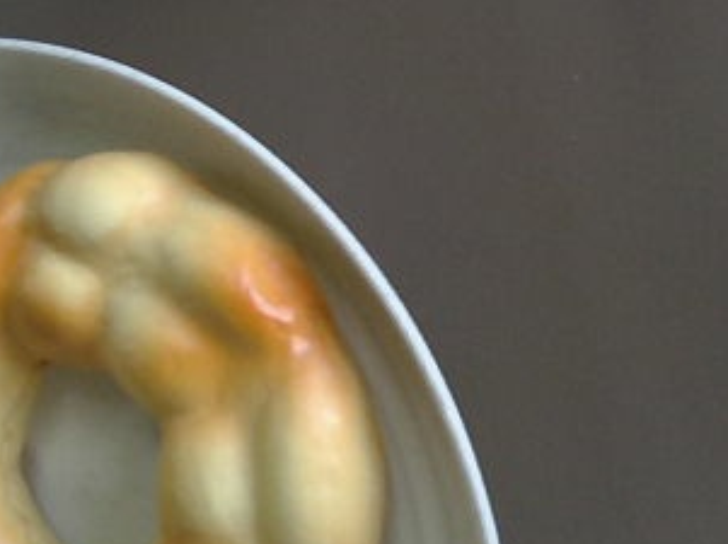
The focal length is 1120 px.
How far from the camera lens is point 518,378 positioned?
1.391 ft

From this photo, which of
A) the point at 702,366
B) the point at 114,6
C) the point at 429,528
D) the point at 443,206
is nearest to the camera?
the point at 429,528

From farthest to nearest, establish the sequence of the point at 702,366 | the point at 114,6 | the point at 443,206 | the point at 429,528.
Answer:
the point at 114,6 > the point at 443,206 > the point at 702,366 > the point at 429,528

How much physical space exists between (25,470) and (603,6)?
0.263 meters

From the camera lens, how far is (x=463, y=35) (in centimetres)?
41.2

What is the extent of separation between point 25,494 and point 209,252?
6.6 centimetres

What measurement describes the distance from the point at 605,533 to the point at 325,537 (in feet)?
0.836

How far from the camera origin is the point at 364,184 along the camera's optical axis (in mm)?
436

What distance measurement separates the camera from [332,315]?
19.5cm

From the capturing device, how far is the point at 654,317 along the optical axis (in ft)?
1.317

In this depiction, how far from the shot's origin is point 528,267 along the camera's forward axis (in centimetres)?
41.6

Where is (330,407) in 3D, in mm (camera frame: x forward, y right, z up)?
(191, -6, -23)

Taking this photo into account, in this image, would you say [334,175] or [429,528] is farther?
[334,175]

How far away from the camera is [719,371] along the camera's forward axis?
1.298 ft

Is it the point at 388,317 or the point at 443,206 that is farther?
the point at 443,206

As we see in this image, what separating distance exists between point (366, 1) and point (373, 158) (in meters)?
0.061

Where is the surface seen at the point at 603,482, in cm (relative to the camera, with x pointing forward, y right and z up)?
(41.8, 8.8, -7.7)

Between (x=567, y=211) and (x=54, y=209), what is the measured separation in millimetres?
246

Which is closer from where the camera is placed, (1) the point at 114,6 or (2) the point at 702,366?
(2) the point at 702,366

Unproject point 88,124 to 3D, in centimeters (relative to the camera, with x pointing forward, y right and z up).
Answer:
(20.0, -5.0, 2.7)

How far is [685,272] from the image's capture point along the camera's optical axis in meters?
0.395

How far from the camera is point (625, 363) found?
0.408 meters

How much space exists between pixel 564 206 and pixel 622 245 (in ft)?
0.082
